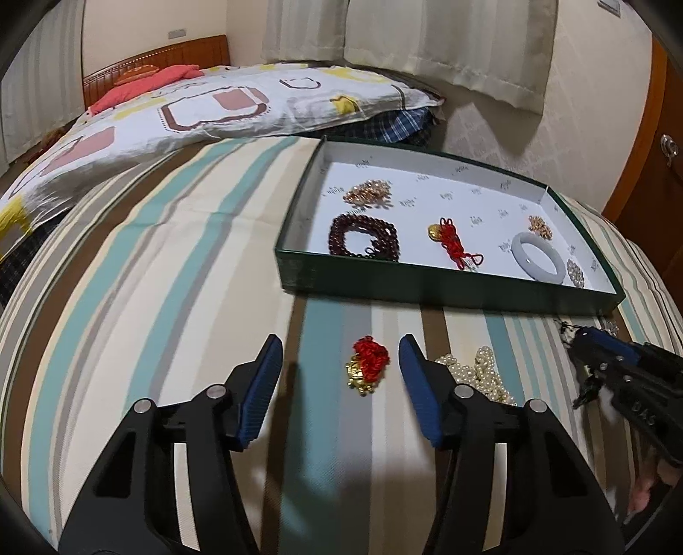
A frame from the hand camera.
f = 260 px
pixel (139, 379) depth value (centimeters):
11
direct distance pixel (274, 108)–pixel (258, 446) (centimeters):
65
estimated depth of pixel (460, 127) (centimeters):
82
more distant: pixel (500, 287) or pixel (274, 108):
pixel (274, 108)
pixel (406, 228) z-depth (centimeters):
22
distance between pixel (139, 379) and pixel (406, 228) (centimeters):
23
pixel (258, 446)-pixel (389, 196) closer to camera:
pixel (258, 446)
